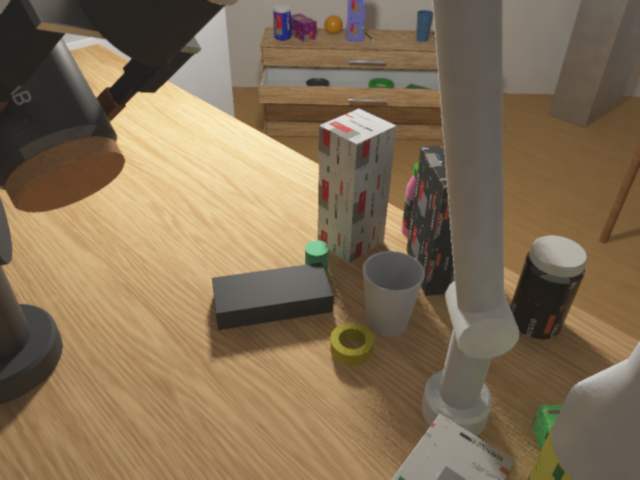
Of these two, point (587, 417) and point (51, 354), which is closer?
point (587, 417)

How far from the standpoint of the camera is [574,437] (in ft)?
1.218

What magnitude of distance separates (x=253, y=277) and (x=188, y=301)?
9.1 centimetres

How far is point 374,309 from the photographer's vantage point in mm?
656

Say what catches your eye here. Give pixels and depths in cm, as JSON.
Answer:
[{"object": "box", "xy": [271, 295], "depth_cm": 69.2}, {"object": "jar", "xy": [56, 138], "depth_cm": 34.0}]

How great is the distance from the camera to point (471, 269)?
444 mm

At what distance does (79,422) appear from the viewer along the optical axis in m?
0.582

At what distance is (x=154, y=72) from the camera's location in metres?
0.381

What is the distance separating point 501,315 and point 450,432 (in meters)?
0.121

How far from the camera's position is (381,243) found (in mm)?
824

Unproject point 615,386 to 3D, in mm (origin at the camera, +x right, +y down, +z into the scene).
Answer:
(187, 93, 351)

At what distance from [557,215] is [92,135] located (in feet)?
6.637

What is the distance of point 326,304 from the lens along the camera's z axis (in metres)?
0.699

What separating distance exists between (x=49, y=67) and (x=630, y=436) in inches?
16.97

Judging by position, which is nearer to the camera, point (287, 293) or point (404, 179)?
point (287, 293)

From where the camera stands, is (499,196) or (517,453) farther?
(517,453)

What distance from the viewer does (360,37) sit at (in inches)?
91.91

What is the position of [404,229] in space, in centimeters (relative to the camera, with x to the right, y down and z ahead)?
(12.7, -1.6, 83.4)
